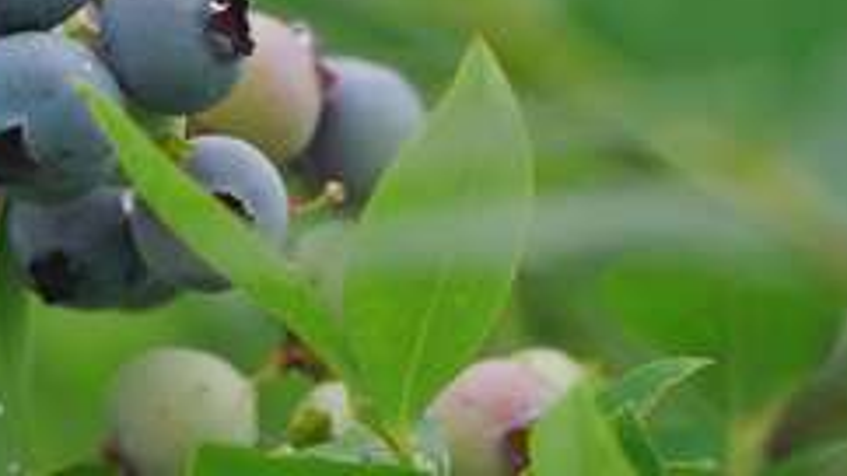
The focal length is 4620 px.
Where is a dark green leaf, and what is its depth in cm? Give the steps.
Location: (439, 278)
Edge pixels: (386, 421), (495, 61)
Span in pixels = √((495 − 386)² + (421 − 61)²) = 376 px
Real span ≈ 3.1 cm
Distance from the camera = focal length × real span ÷ span in pixels = 4620 × 3.1 ÷ 376 = 38.1 cm
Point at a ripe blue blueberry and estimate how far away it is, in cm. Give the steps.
Location: (33, 117)
Edge pixels: (1, 40), (68, 197)
Span in pixels = √((68 − 1)² + (197 − 40)²) = 171 px
Real span ≈ 1.5 cm
Distance from the camera = focal length × real span ÷ span in pixels = 4620 × 1.5 ÷ 171 = 40.5 cm
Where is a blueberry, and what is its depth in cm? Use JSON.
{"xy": [176, 29], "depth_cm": 39.9}
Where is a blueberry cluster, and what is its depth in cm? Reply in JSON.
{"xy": [103, 40], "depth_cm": 40.8}
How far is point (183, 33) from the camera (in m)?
0.399
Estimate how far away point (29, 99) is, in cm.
39.9
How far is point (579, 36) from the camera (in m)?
0.307
